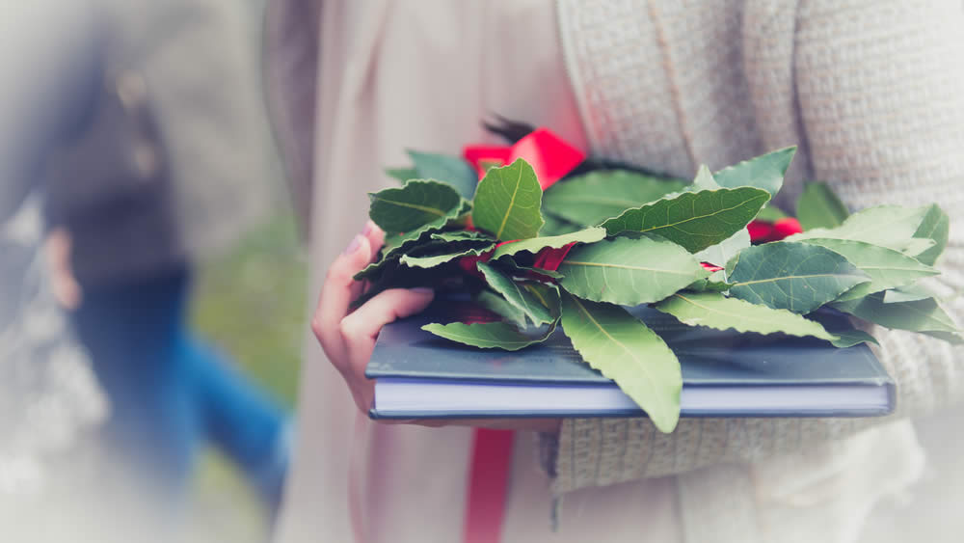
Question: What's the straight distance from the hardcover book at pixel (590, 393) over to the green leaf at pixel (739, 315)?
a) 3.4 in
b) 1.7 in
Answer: a

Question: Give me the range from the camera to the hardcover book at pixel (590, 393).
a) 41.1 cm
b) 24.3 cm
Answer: a

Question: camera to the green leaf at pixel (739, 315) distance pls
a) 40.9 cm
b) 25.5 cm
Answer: a

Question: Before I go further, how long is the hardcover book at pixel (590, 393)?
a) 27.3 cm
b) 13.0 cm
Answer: a

